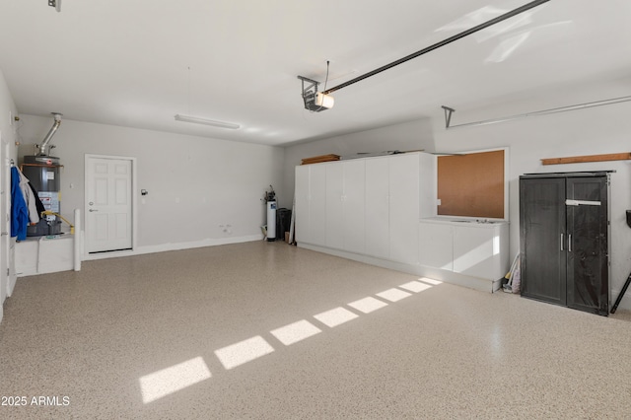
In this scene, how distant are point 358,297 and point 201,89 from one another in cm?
346

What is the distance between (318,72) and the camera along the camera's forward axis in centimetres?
355

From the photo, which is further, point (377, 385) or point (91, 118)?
point (91, 118)

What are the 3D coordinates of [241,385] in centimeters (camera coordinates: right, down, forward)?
(-52, 122, 216)

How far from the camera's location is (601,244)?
11.4ft

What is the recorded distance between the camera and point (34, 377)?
2209mm

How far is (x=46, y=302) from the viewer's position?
3.69 metres

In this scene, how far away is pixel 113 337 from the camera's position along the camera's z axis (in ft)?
9.32

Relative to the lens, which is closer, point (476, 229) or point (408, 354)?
point (408, 354)

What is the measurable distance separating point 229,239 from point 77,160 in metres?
3.62

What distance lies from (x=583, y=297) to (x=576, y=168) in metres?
1.64

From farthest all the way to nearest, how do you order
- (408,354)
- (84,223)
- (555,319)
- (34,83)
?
(84,223) > (34,83) > (555,319) > (408,354)

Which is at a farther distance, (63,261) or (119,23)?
(63,261)

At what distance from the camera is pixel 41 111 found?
5.26 metres

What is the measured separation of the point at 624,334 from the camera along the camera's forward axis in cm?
299

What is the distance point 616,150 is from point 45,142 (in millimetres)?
8515

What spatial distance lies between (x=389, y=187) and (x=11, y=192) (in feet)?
18.7

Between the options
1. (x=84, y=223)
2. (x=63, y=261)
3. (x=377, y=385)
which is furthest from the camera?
(x=84, y=223)

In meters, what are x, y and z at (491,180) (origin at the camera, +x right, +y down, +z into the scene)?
(2.74, -0.45, 4.82)

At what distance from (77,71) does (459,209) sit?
18.6 feet

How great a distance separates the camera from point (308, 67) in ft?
11.2

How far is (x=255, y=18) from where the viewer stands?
8.16 feet

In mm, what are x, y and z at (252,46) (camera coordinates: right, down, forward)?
(-597, -1555, 2949)
